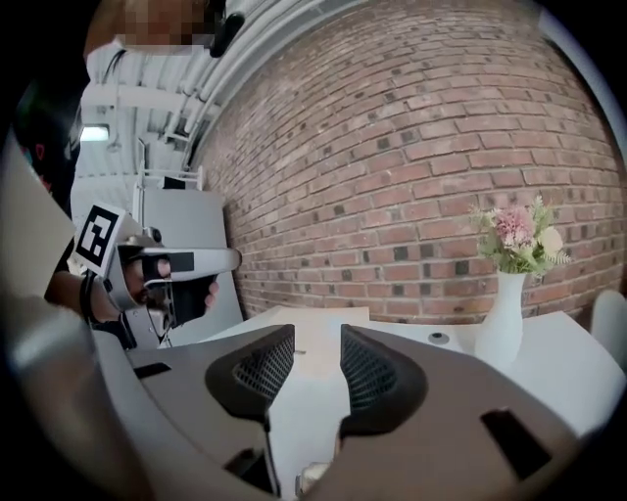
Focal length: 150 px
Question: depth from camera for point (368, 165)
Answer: 17.5 inches.

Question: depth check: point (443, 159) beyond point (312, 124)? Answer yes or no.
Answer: No.

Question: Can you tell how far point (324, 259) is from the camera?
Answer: 23.4 inches.

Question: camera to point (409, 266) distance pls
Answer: 16.5 inches.

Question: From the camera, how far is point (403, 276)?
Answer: 17.2 inches.

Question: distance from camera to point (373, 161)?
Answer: 17.0 inches.

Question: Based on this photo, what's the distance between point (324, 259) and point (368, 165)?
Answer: 15.1 inches.

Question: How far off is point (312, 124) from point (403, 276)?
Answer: 27.9 inches.

